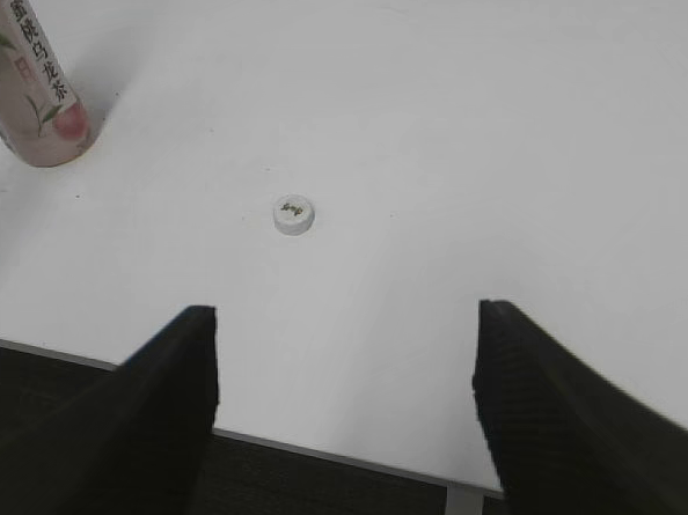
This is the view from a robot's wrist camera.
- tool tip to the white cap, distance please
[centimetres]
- 29.9 cm
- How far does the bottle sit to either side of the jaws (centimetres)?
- left 22.0 cm
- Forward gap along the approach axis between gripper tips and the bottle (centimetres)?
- 31.6 cm
